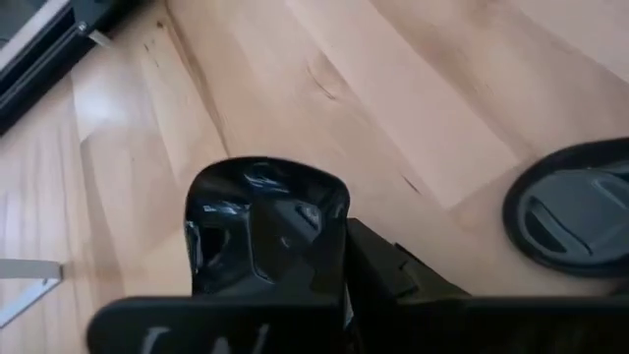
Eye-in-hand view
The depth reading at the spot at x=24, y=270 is 232 mm.
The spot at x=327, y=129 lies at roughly 189 mm from the camera.
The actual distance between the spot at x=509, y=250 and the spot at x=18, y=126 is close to 503 mm.
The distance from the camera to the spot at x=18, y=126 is 371 mm.
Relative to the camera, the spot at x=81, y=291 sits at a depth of 239 mm.
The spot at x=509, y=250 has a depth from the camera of 133 mm.
